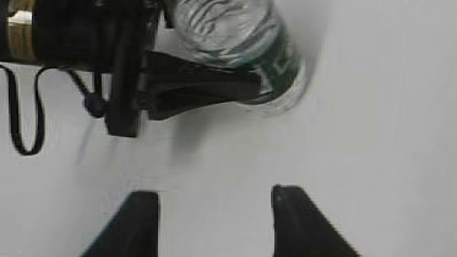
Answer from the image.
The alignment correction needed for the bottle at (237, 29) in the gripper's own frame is 0.7 inches to the right and 1.0 inches down.
